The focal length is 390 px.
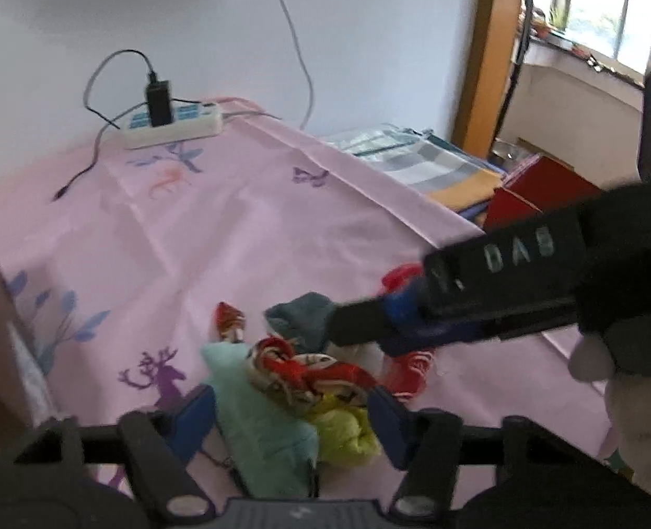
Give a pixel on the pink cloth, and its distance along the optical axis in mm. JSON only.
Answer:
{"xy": [240, 222], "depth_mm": 399}

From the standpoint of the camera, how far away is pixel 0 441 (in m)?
0.117

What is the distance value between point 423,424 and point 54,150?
69.1 centimetres

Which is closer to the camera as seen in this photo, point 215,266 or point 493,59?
point 215,266

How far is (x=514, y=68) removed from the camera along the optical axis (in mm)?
1400

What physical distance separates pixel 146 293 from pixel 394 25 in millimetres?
980

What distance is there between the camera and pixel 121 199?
425 millimetres

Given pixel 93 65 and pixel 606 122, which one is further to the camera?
pixel 606 122

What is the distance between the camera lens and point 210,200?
1.426ft

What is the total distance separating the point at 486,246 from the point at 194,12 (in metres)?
0.709

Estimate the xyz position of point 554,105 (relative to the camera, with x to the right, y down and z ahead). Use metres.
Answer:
(1.439, -1.025, 1.989)

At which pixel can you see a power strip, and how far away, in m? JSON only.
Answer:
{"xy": [172, 126], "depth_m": 0.550}

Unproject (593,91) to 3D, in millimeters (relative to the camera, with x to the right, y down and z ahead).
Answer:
(1613, -1075, 1751)

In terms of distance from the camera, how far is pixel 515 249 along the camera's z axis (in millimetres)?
97

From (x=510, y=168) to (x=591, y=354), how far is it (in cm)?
196.6

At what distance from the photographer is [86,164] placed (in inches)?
19.88

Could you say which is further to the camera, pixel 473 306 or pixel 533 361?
pixel 533 361

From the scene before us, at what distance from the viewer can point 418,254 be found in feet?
1.260

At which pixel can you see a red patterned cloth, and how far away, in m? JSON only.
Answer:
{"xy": [307, 377], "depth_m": 0.181}

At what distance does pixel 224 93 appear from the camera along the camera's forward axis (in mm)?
718

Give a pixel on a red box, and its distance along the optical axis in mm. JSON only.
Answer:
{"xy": [537, 186], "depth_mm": 691}
